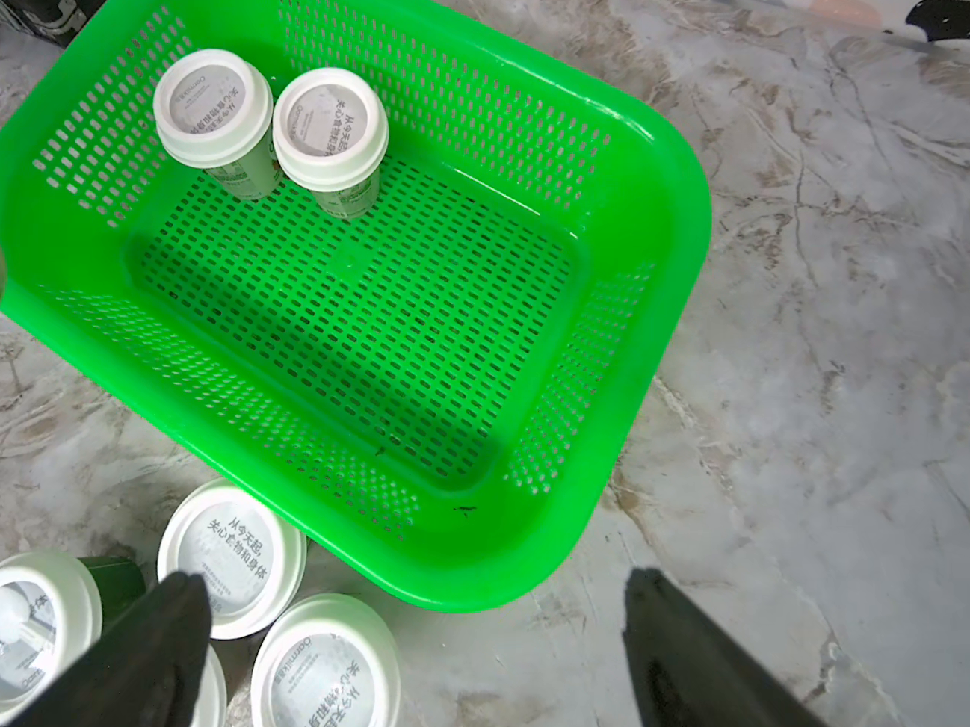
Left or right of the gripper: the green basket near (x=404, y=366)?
The green basket near (x=404, y=366)? left.

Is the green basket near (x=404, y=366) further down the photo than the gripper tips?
No.

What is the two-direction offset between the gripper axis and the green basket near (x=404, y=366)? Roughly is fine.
Move 1 centimetre to the left and 10 centimetres down.

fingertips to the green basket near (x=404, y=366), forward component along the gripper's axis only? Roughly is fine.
22 centimetres or so.

